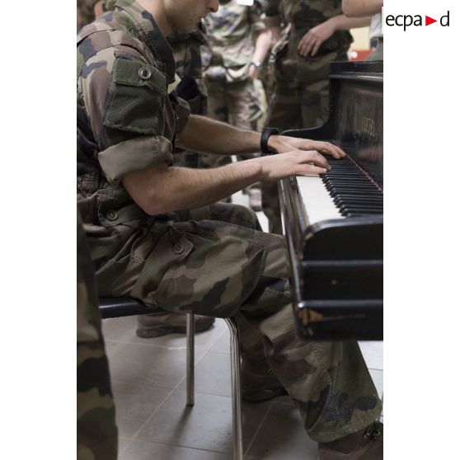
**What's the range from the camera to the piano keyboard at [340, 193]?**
approximately 2.407 meters

